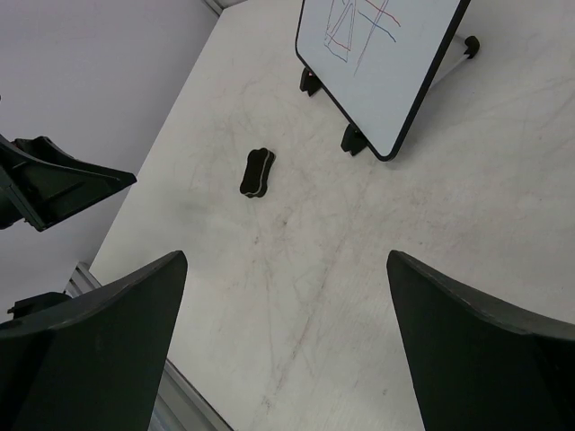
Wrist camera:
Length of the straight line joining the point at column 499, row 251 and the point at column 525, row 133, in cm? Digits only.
11.4
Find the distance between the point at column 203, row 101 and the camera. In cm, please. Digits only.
73.8
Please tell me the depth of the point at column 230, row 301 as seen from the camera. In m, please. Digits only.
0.460
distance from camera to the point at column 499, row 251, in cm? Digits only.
29.0
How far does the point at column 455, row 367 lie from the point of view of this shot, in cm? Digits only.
9.1
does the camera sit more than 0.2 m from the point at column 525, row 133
Yes
